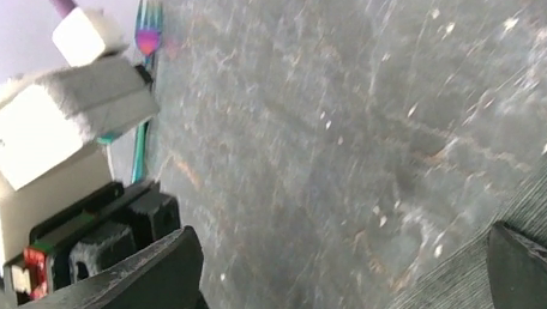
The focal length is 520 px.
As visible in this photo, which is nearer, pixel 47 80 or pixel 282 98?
pixel 47 80

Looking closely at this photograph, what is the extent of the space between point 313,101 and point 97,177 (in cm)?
10.3

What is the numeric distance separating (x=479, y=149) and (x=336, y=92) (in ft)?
0.294

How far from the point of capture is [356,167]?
21.5 cm

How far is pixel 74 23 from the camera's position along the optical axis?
18.7cm

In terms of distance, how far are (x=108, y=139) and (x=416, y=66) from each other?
0.363ft

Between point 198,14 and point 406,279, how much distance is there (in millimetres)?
312

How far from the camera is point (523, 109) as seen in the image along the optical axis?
0.478 ft

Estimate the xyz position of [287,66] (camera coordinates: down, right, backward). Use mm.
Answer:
(-47, 9, -283)

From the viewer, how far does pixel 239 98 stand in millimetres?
333

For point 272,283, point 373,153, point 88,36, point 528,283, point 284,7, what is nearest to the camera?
point 528,283

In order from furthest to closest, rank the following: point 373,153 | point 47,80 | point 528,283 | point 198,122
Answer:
1. point 198,122
2. point 373,153
3. point 47,80
4. point 528,283

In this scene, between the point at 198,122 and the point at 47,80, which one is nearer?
the point at 47,80

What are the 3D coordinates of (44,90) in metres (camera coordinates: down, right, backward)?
(-0.018, -0.065, -0.162)

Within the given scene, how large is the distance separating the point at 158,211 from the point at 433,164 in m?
0.110

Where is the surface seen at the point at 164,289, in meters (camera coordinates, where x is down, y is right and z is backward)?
(0.031, -0.024, -0.122)

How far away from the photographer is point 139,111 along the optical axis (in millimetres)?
186

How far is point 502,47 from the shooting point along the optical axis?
156 millimetres

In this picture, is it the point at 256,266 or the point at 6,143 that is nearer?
the point at 6,143

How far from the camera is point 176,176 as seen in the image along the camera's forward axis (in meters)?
0.421

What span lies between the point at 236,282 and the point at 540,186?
204 millimetres

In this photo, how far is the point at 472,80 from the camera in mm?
165

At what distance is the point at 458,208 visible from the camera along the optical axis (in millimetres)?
163
